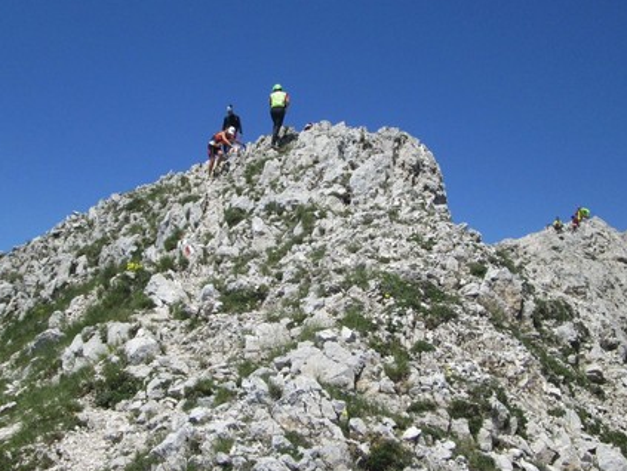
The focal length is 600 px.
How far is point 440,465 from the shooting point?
14.3 m

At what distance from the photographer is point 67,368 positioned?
808 inches

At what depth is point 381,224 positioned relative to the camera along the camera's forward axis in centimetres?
2452

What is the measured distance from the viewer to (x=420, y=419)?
15.7m

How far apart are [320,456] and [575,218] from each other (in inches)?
1313

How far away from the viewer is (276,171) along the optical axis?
30.4 metres

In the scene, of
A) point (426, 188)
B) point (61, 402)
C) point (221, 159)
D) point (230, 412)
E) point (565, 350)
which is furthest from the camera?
point (221, 159)

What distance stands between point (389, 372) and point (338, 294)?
4244 mm

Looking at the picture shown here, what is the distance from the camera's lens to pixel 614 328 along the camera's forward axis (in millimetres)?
24736

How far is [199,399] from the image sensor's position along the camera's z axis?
1616cm

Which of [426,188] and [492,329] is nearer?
[492,329]

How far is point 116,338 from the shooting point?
20717mm

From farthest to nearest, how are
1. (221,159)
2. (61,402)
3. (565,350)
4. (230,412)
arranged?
(221,159) → (565,350) → (61,402) → (230,412)

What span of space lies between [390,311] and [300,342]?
11.0 feet

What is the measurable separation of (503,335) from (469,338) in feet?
4.43

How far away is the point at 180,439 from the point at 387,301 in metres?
8.50

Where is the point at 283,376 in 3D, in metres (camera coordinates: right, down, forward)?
(-0.82, 3.86, 16.47)

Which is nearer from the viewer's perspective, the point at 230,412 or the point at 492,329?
the point at 230,412

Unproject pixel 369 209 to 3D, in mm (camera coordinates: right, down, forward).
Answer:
(2412, -1117, 25945)

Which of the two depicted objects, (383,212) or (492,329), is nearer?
(492,329)

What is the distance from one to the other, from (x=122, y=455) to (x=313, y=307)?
7.77 m

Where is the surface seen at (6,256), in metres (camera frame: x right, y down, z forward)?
(-19.42, 1.36, 37.75)

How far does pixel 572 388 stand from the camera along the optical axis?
2012 cm
